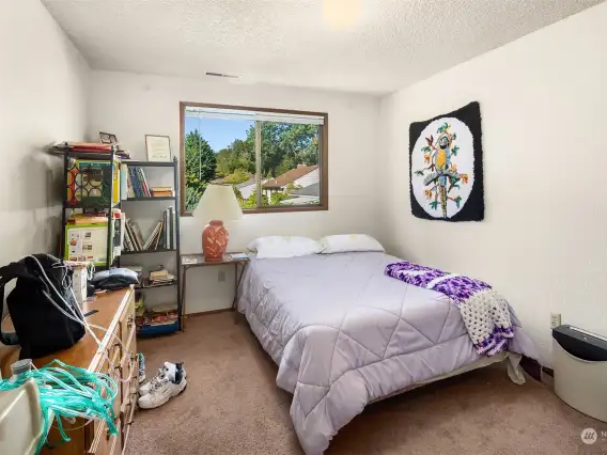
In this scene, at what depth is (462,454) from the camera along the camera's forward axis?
5.62ft

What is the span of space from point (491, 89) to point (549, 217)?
1143mm

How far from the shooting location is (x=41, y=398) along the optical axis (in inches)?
34.5

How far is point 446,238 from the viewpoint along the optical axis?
3342 millimetres

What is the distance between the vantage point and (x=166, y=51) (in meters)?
2.85

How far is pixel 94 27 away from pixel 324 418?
2803 millimetres

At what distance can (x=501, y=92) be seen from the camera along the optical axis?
2739 millimetres

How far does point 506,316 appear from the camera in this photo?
87.5 inches

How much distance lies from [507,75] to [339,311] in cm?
223

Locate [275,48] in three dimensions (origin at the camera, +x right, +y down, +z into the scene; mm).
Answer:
(-215, -1375, 2764)

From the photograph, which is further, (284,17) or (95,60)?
(95,60)

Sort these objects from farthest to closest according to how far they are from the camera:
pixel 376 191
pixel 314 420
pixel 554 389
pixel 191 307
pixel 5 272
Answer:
pixel 376 191 → pixel 191 307 → pixel 554 389 → pixel 314 420 → pixel 5 272

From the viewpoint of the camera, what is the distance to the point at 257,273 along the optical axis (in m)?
3.10

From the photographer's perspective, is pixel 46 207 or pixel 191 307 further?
pixel 191 307

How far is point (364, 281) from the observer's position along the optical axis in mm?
2647

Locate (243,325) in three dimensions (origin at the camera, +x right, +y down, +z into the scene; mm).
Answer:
(-568, 926, 3418)

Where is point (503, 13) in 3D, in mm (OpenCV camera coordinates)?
(1261, -1347, 2200)

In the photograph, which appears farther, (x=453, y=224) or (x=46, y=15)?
(x=453, y=224)

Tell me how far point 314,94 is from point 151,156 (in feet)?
6.03

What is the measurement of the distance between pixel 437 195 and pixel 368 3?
1859mm

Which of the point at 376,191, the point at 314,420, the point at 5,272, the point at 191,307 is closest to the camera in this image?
the point at 5,272

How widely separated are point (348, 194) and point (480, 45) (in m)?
2.01

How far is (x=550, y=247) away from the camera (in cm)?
242
